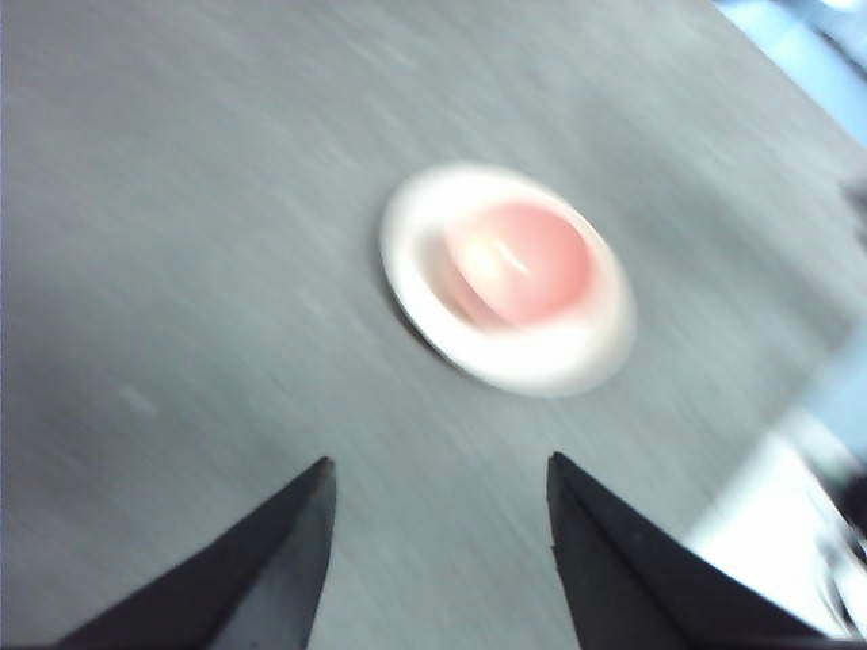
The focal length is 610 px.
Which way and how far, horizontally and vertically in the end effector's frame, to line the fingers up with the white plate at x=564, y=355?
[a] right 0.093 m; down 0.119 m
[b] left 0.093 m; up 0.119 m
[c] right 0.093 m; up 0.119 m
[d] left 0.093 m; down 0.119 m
a
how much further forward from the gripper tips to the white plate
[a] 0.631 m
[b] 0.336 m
b
